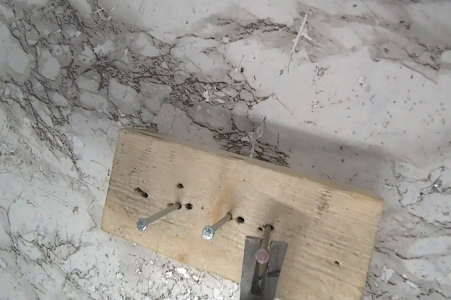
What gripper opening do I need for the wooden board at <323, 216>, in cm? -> Approximately 8.2cm
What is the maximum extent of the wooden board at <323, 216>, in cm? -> Approximately 19.8cm
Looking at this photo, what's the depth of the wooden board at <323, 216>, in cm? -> Approximately 21.8cm
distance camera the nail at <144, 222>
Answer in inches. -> Approximately 8.0in
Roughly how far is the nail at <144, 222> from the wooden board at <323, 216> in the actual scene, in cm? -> Approximately 11.3cm
